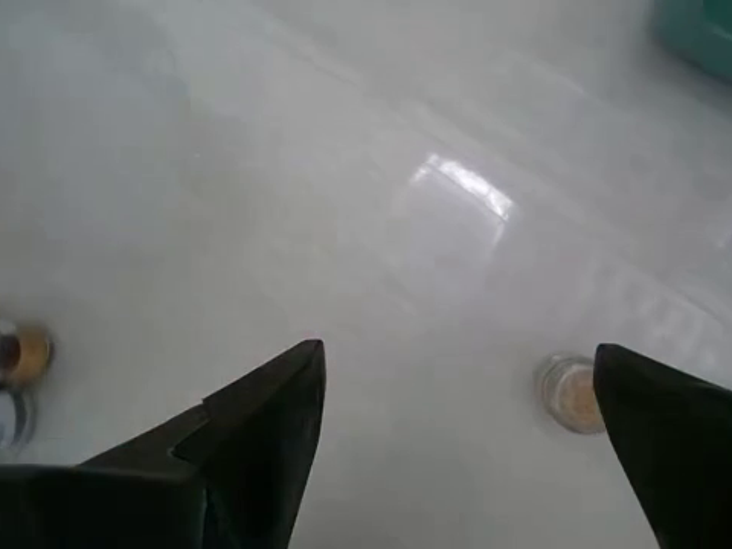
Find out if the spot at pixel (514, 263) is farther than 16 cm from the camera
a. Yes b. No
a
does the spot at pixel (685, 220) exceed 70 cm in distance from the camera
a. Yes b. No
b
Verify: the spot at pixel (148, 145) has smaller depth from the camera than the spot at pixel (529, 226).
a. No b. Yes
a
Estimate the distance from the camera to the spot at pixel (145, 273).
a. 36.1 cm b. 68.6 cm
a
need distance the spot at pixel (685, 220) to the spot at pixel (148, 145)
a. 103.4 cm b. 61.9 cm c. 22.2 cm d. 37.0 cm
d
